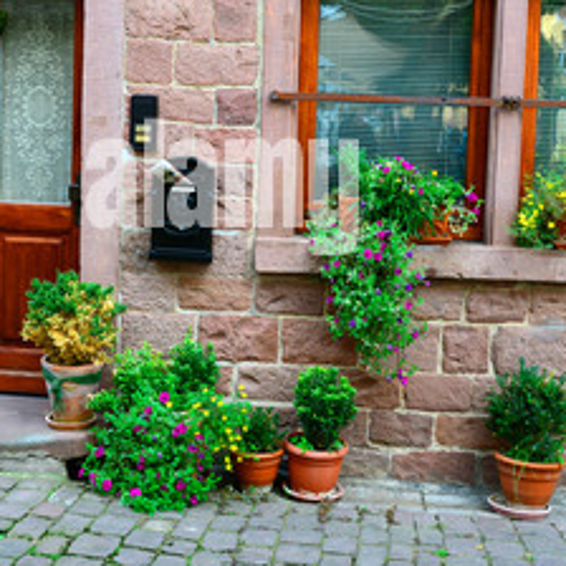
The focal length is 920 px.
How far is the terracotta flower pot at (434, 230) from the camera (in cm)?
473.8
